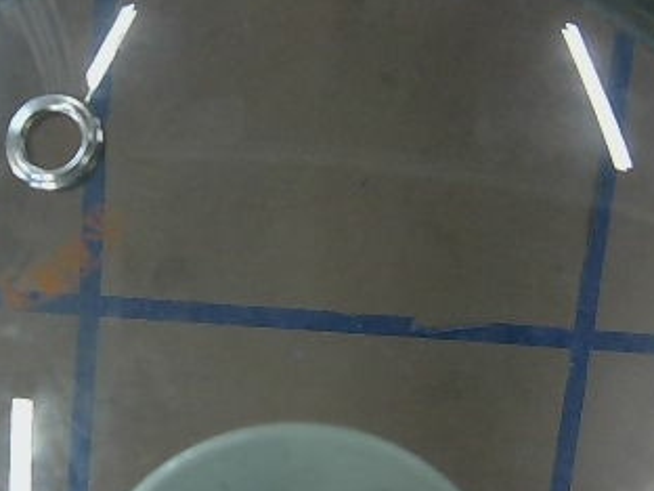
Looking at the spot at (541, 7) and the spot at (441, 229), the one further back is the spot at (441, 229).
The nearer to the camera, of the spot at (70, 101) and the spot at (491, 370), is the spot at (70, 101).
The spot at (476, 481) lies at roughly 461 mm from the camera.
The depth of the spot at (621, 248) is 465 mm.
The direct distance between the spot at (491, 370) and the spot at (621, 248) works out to 82 mm.
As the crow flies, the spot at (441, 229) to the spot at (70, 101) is 269 mm.
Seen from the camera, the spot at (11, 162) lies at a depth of 210 mm.
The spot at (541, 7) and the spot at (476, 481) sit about 310 mm from each other.
